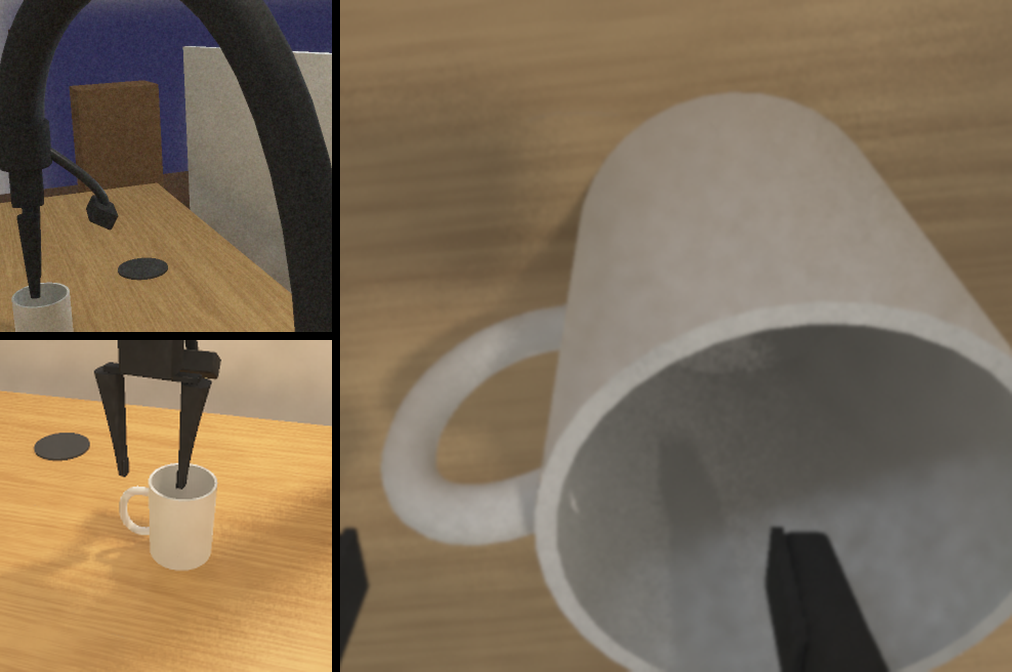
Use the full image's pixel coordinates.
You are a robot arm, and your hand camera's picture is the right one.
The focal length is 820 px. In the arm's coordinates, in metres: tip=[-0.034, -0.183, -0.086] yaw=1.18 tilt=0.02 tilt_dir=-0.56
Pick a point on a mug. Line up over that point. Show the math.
Mug: pixel (756, 408)
Spot straight below the gripper: (572, 498)
Offset right in the image ≈ 0.041 m
Offset up in the image ≈ -0.028 m (measured in the arm's xy plane; from this camera angle, the point appears above the landing spot)
Image right, in the arm's axes = (cos(yaw), sin(yaw)) = (cos(1.18), sin(1.18)) = (0.381, 0.925)
Image up, in the arm's axes = (-sin(yaw), cos(yaw)) = (-0.925, 0.381)
Move = offset right × image right + offset up × image up = 0.041 × (0.381, 0.925) + (-0.028) × (-0.925, 0.381) = (0.042, 0.027) m
New position = tip + move = (-0.034, -0.183) + (0.042, 0.027) = (0.008, -0.156) m
Distance to move = √(0.042² + 0.027²) = 0.050 m
Lined up before the move (within 0.02 m)? 0.050 ≥ 0.02, so no
